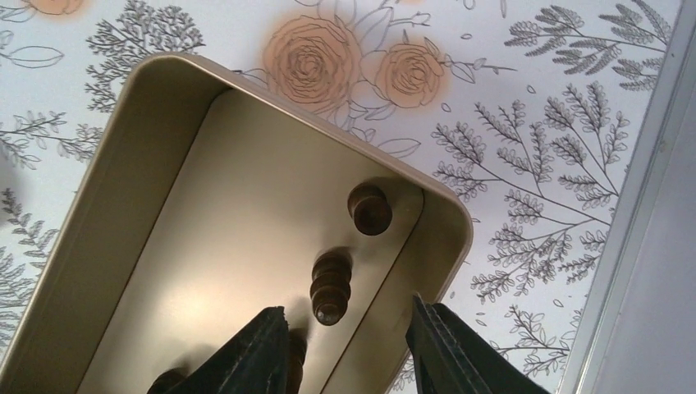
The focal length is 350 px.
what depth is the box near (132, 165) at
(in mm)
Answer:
109mm
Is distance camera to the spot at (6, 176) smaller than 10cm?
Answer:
no
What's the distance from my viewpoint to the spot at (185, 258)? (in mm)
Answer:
152mm
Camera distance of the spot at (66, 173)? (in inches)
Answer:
5.8in
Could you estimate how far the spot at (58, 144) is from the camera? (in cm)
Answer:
14.5cm
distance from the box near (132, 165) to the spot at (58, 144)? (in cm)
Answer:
6.6cm
